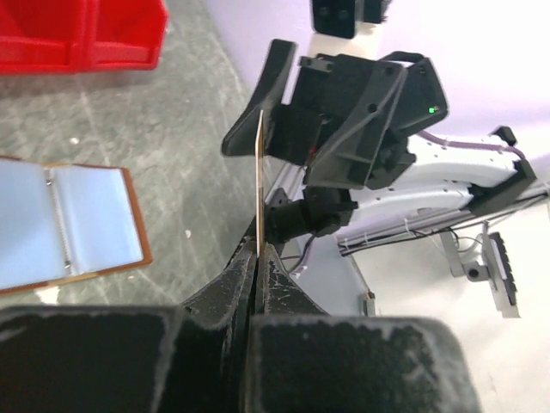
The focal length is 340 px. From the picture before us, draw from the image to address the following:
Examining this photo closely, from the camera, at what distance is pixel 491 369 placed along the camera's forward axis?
1111mm

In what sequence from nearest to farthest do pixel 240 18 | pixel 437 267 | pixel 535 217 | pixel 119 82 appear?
1. pixel 119 82
2. pixel 240 18
3. pixel 535 217
4. pixel 437 267

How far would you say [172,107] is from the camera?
1.549 ft

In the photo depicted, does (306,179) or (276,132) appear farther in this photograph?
(276,132)

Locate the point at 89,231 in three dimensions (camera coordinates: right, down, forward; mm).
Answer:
(-162, 20, 294)

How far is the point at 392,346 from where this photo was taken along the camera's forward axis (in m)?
0.036

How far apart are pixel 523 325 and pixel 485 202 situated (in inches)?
29.35

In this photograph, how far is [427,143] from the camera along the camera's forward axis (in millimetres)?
435

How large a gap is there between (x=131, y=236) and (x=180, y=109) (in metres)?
0.231

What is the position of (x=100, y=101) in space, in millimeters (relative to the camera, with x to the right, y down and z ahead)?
(-188, -116, 362)

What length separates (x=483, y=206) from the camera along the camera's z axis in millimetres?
522

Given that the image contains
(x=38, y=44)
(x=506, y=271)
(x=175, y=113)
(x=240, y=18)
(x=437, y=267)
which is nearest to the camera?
(x=38, y=44)

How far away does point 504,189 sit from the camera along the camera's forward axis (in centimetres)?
48.1

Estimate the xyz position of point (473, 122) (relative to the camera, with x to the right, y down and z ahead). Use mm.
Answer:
(422, -182, 707)

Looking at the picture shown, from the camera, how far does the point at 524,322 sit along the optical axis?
0.995 m

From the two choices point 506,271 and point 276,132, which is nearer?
point 276,132

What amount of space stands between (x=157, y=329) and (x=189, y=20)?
2.238ft

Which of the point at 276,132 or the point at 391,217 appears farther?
the point at 391,217

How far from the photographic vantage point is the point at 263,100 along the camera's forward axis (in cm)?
26.9

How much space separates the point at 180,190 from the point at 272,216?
20.5 centimetres

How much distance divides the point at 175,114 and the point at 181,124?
0.63 inches

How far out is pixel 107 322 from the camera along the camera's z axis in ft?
0.116

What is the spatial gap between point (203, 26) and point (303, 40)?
211 mm
